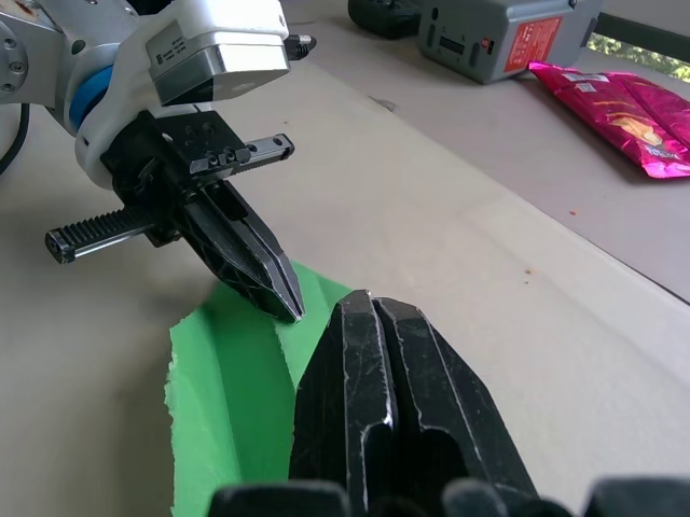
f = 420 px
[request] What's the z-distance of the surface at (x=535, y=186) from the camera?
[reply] 28.7 cm
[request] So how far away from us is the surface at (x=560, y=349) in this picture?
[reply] 19.0 cm
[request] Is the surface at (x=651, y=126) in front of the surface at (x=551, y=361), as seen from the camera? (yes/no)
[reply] no
